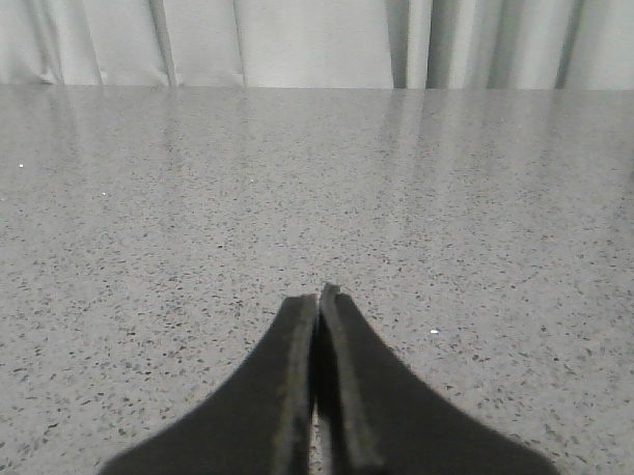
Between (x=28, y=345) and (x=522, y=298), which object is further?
(x=522, y=298)

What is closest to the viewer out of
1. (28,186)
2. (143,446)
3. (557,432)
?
(143,446)

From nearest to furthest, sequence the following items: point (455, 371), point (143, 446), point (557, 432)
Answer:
point (143, 446)
point (557, 432)
point (455, 371)

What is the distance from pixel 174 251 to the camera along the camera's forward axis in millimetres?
292

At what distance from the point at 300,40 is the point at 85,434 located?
552 millimetres

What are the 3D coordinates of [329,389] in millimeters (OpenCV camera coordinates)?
(2, 27, 91)

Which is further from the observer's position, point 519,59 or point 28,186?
point 519,59

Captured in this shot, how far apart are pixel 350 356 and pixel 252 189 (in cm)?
29.3

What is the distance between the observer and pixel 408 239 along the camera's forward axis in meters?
0.308

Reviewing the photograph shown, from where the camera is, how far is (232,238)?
30.6cm

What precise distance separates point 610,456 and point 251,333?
0.143 meters

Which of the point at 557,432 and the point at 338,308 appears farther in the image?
the point at 557,432

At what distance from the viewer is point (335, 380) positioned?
0.085m

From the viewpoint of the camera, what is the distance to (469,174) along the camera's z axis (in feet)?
1.312

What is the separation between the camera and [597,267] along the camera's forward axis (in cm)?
28.3

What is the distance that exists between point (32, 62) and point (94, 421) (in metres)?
0.597

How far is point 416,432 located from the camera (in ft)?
0.213

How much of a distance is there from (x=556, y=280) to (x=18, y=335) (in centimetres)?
26.1

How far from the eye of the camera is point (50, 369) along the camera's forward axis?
0.688 ft

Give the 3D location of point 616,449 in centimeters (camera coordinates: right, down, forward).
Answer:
(10.3, 7.3, 18.1)

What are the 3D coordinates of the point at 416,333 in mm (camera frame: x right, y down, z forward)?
(45, 43, 232)

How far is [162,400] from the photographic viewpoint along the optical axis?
7.74 inches

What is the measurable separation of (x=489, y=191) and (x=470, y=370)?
193 mm
